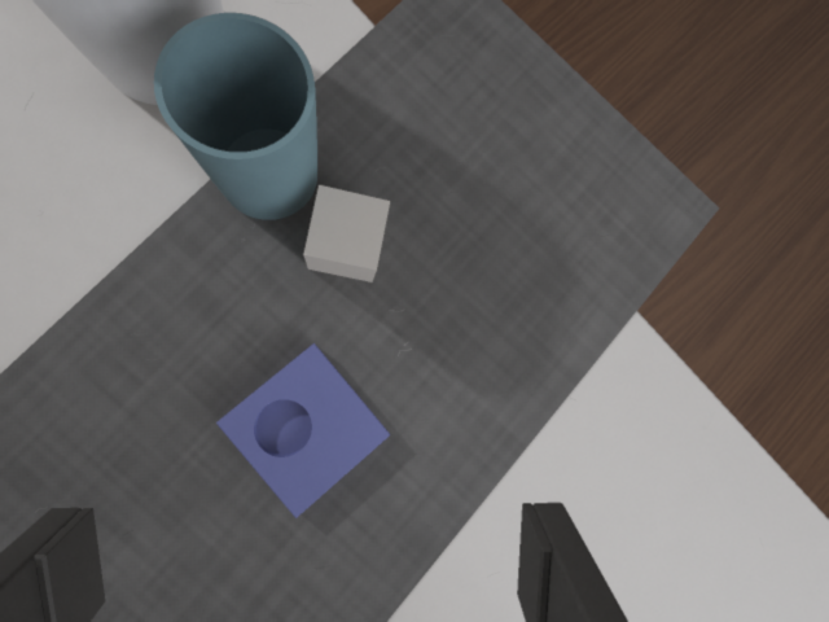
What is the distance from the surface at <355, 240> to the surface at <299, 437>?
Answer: 10.7 centimeters
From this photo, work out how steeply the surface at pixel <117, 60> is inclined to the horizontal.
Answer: 87°
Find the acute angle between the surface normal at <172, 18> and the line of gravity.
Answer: 87°
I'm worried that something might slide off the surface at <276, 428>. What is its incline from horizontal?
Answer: 0°
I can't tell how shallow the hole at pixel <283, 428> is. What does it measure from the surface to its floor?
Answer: 0.8 centimeters
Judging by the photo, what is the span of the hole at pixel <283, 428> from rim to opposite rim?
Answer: 2.9 centimeters
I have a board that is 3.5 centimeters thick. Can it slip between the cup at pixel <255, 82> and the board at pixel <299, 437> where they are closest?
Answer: yes
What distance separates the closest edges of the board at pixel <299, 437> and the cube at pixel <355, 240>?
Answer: 4.0 centimeters
